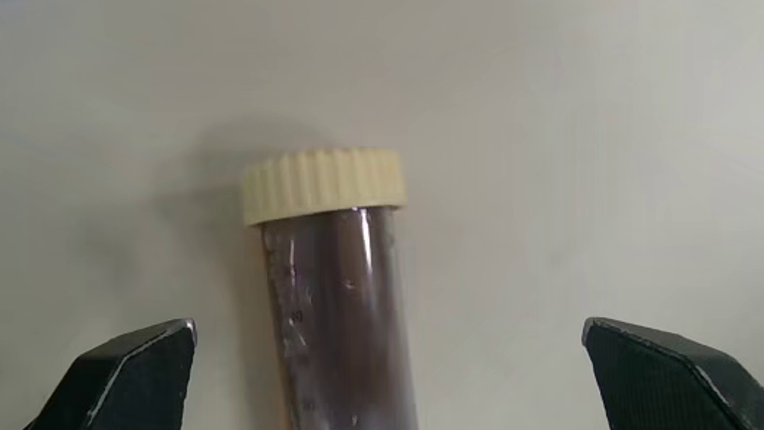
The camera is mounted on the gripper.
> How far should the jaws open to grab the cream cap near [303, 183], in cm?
roughly 1.3 cm
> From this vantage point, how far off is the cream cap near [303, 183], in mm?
About 113 mm from the camera.
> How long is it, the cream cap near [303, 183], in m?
Approximately 0.033 m.
